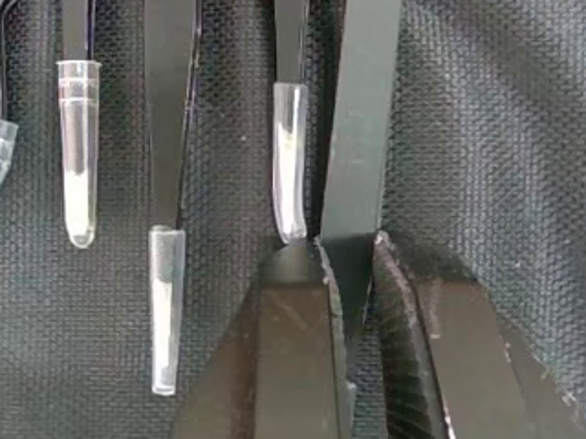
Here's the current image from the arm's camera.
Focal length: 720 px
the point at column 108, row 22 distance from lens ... 103 mm
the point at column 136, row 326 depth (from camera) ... 110 mm
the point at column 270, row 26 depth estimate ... 103 mm
